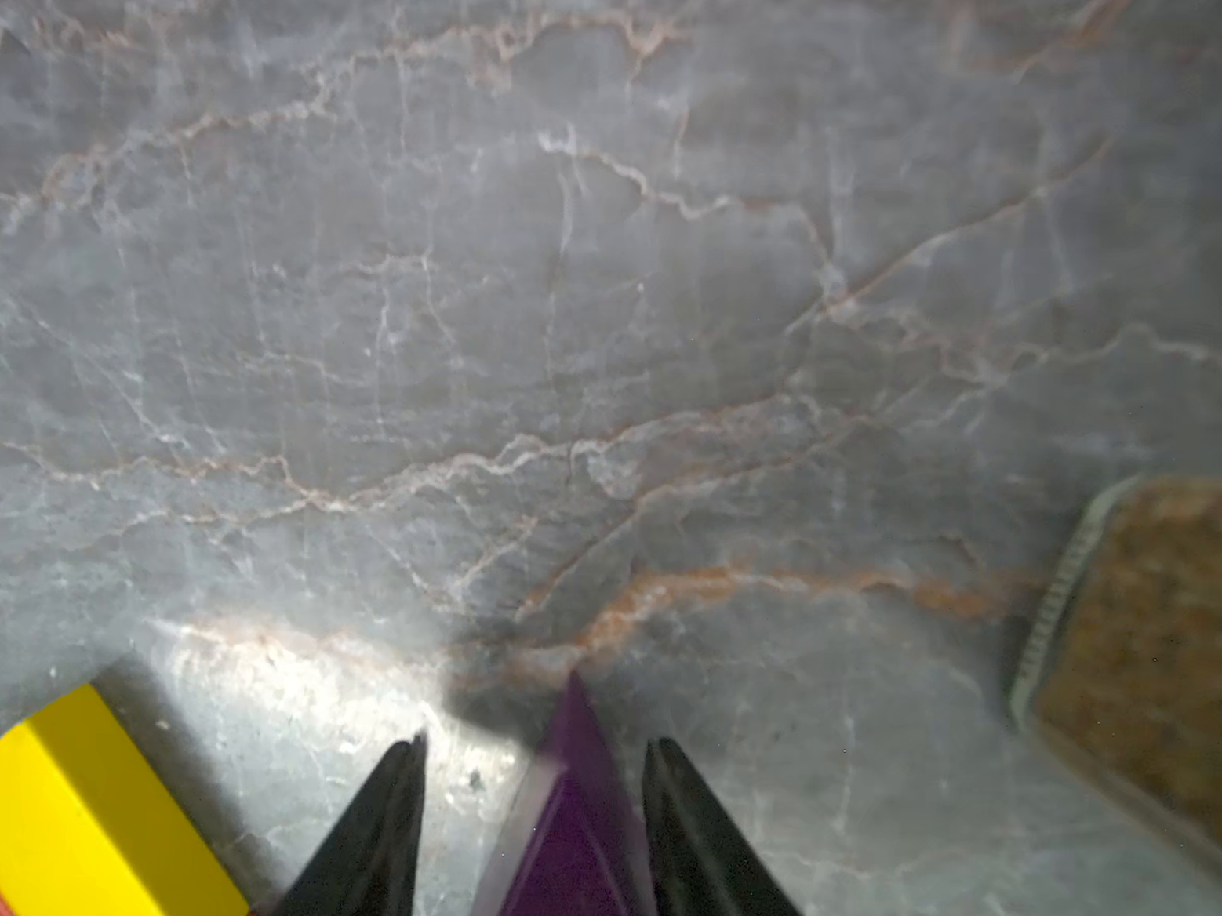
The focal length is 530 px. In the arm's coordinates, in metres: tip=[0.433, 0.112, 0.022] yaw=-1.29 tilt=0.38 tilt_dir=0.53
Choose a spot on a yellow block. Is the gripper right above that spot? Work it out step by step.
Yellow block: pixel (59, 808)
Where the gripper would land: (541, 728)
Error right in the picture ≈ -0.096 m
Error up in the picture ≈ -0.014 m
Picture right, in the arm's axes = (cos(yaw), sin(yaw)) = (cos(-1.29), sin(-1.29)) = (0.277, -0.961)
Picture up, in the arm's axes = (-sin(yaw), cos(yaw)) = (0.961, 0.277)
Move = error right × picture right + error up × picture up = -0.096 × (0.277, -0.961) + (-0.014) × (0.961, 0.277) = (-0.040, 0.088) m
New position = tip + move = (0.433, 0.112) + (-0.040, 0.088) = (0.393, 0.200) m
Length of the move = √((-0.040)² + 0.088²) = 0.097 m
Lined up (within 0.02 m)? 0.097 ≥ 0.02, so no
